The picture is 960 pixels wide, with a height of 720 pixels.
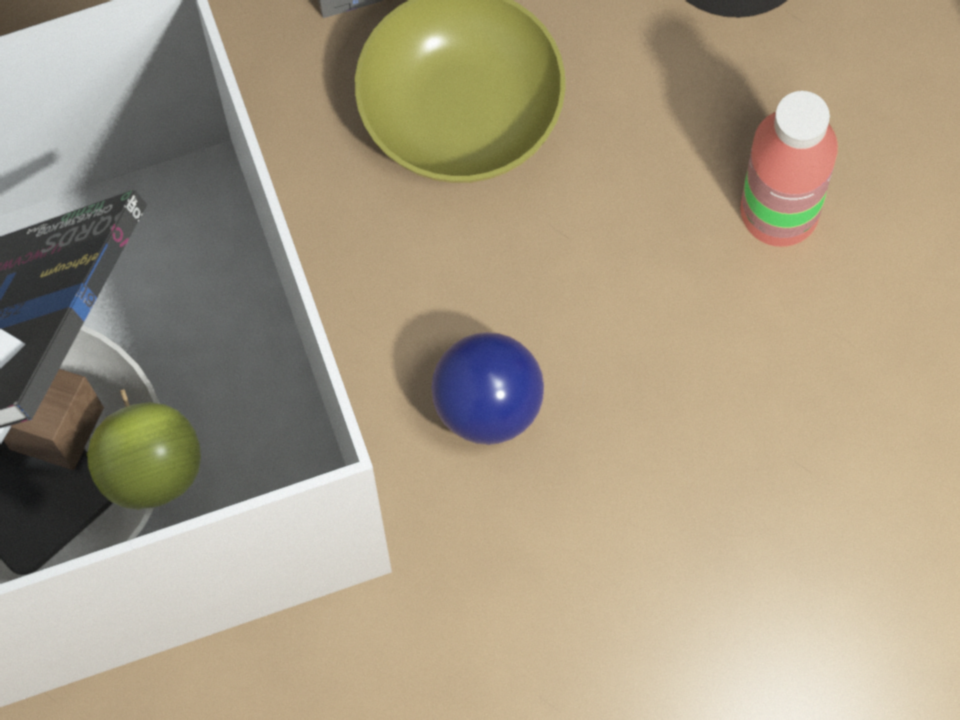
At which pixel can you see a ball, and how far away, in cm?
(488,388), 159.8 cm

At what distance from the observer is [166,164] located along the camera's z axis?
5.621ft

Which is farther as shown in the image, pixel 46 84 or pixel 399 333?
pixel 399 333

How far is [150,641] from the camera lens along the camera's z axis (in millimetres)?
1589

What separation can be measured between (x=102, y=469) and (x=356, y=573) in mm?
166

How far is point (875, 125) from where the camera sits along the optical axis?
1718 mm

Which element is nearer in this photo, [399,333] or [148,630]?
[148,630]

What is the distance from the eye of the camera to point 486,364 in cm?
160.1

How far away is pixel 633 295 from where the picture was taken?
5.526 feet

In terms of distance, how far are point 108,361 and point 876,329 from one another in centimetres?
46.3

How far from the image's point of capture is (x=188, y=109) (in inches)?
65.23

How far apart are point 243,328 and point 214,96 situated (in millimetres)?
142

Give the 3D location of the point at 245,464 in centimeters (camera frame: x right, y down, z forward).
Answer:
(-14.0, 6.3, 165.1)

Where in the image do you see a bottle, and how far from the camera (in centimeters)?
[789, 171], 159.0 centimeters

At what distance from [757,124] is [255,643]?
0.449m

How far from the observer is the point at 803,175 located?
1.592 meters

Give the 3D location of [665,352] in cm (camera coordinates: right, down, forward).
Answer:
(11.3, -0.5, 167.2)

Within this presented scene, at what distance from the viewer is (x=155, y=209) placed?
5.590ft
